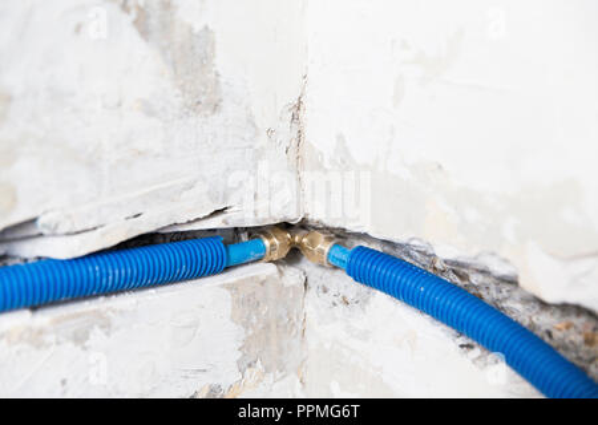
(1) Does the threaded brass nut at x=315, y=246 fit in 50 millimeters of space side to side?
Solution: yes
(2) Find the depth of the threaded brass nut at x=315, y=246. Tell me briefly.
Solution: About 591 millimeters.
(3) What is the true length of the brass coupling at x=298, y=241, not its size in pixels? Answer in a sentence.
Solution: It comes to about 54 millimeters.
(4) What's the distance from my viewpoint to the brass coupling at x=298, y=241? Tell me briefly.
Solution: 605 millimeters or so.
